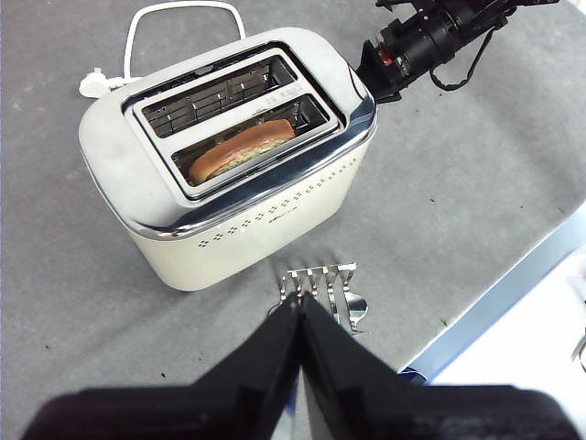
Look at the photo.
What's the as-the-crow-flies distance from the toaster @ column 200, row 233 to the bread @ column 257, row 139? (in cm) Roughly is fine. About 9 cm.
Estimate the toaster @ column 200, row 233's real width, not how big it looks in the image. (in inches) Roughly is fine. About 10 in.
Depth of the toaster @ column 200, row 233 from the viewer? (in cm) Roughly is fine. About 32 cm.
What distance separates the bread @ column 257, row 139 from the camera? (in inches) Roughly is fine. 14 in or so.
